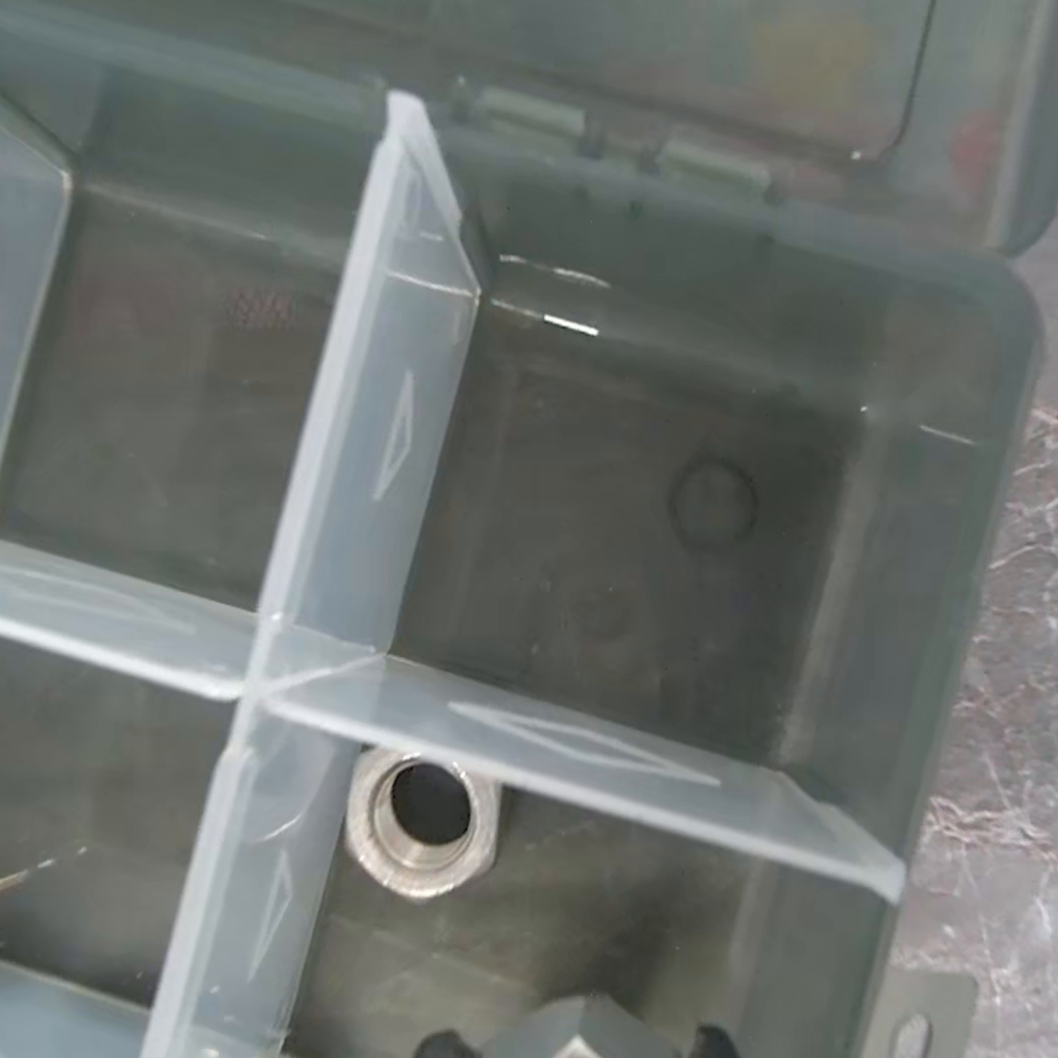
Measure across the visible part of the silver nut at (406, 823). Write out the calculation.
Physical size: about 2.4 cm
Endpoints: (346, 815), (497, 837)
Apparent size = sqrt((497 - 346)^2 + (837 - 815)^2) = 153 px
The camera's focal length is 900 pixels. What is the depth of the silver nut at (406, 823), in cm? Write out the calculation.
Depth = focal length * physical size / apparent size = 900 * 2.4 / 153 = 14.1 cm
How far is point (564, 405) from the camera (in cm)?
15.0
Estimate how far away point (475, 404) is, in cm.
15.0
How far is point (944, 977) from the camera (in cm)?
14.9
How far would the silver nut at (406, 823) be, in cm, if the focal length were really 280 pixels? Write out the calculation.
Depth = focal length * physical size / apparent size = 280 * 2.4 / 153 = 4.4 cm
